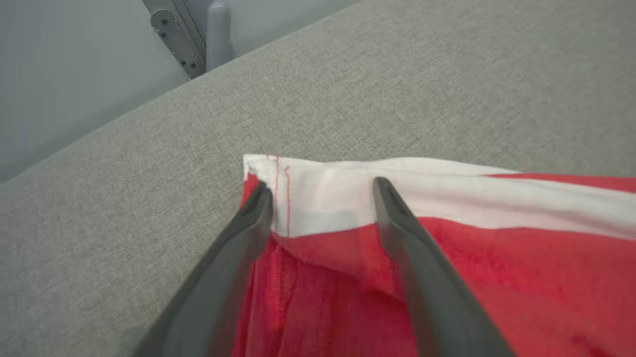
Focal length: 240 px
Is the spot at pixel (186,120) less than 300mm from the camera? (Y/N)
Y
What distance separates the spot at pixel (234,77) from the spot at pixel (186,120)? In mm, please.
40mm
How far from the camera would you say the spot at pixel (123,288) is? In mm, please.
104mm
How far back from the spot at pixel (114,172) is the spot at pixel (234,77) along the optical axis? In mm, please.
24mm
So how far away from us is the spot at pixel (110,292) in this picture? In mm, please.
104mm
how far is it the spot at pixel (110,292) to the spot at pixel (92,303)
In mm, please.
9mm
